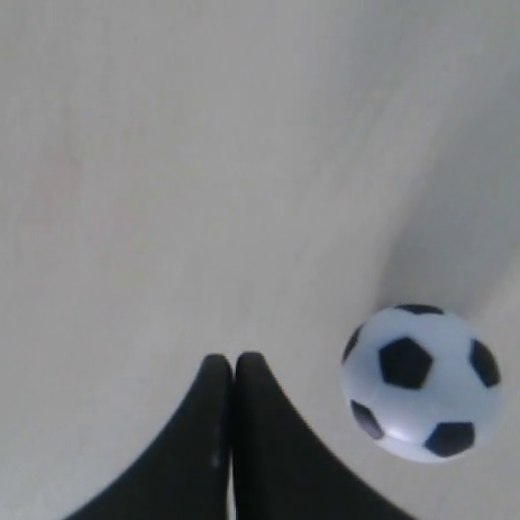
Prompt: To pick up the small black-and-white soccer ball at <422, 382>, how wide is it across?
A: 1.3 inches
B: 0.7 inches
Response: A

